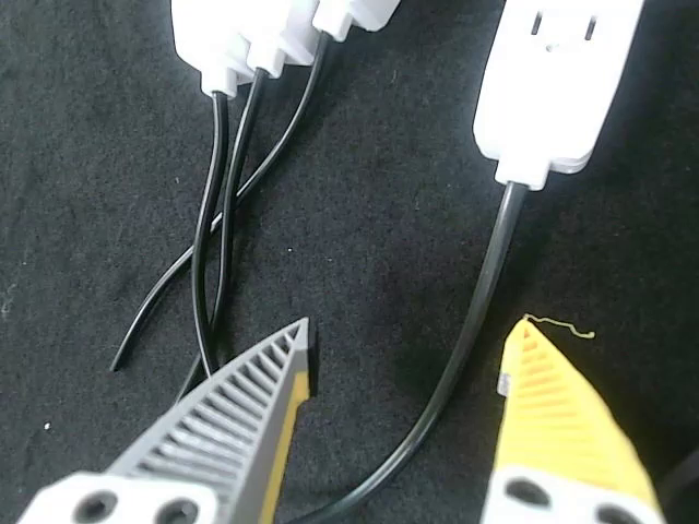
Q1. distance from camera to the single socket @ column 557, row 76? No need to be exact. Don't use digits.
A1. Twelve centimetres.

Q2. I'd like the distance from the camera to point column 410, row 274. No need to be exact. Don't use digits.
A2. Fifteen centimetres.

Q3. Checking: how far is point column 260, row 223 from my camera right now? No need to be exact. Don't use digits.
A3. Seventeen centimetres.

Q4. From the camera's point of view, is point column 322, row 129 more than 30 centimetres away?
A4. No.

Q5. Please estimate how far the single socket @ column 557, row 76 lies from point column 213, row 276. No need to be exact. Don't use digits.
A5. Twelve centimetres.

